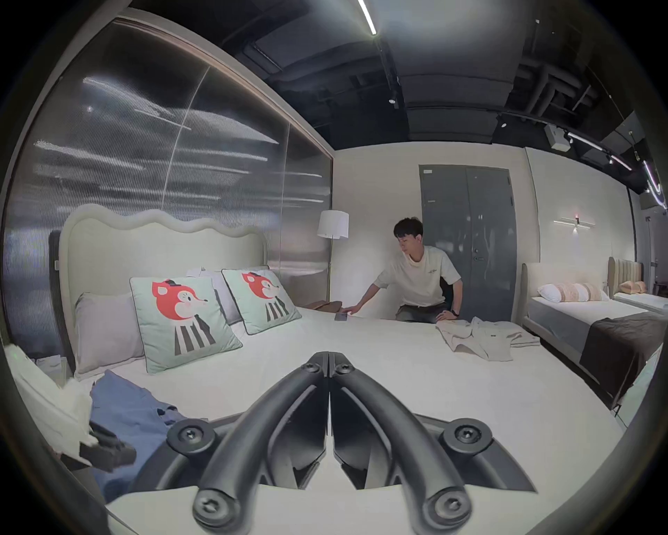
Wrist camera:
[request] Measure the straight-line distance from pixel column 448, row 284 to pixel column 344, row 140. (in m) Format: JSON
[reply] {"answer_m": 2.921}
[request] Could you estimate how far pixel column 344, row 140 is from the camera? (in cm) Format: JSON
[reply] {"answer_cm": 297.6}
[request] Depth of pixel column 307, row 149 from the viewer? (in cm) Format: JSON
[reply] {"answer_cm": 234.8}
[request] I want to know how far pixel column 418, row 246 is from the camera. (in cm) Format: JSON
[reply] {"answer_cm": 136.1}
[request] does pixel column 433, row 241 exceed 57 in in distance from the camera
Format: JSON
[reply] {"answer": true}
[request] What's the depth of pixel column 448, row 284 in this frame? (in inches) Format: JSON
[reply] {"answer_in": 54.1}
